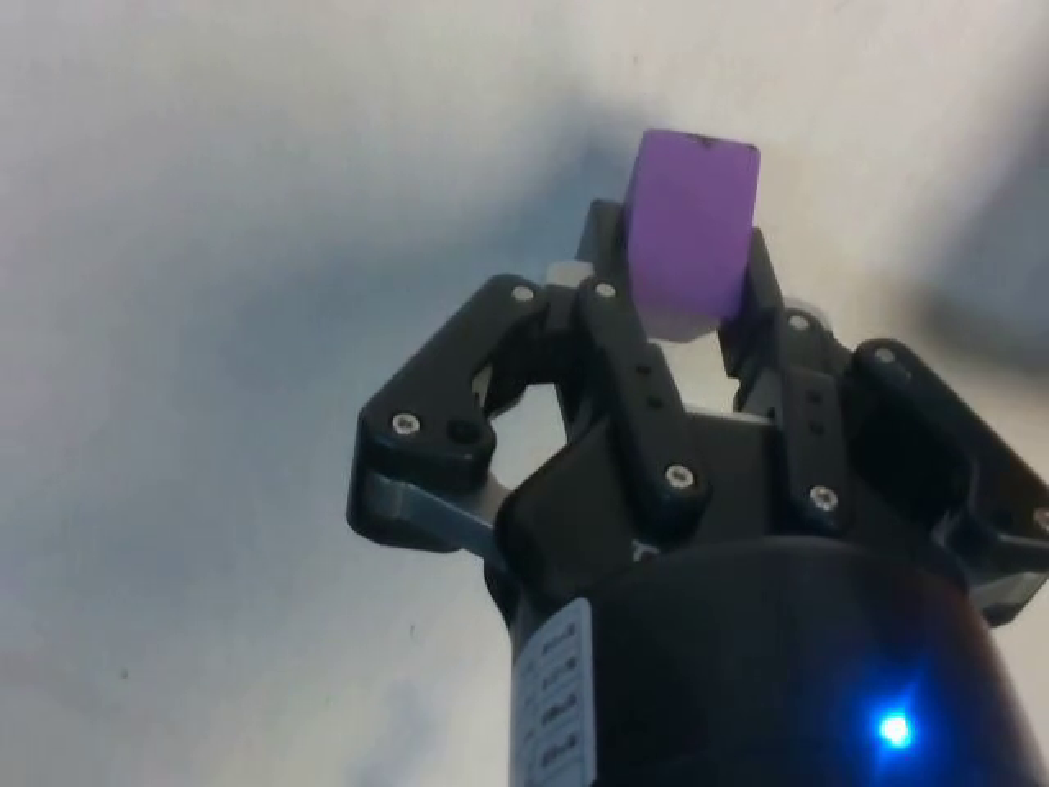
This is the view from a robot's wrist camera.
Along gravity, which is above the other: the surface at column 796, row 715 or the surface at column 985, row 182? surface at column 796, row 715
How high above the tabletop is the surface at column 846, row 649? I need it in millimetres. 197
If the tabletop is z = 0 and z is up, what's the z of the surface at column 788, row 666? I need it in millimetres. 199
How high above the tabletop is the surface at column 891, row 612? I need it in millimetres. 190
